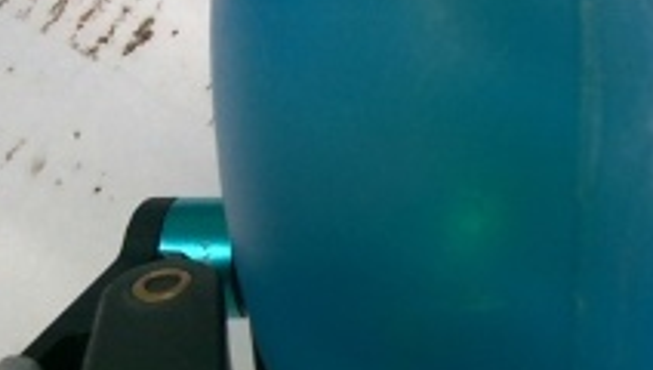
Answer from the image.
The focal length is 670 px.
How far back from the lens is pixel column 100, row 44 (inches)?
Its depth is about 9.6 in.

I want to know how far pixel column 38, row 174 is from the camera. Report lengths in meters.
About 0.230 m from the camera.

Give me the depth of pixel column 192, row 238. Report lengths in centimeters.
Its depth is about 8.6 cm.

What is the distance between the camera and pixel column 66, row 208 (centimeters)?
I'd say 22.5 cm.

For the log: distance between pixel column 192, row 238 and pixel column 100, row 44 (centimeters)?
Just about 17.9 cm.

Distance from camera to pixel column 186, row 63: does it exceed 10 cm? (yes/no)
Yes

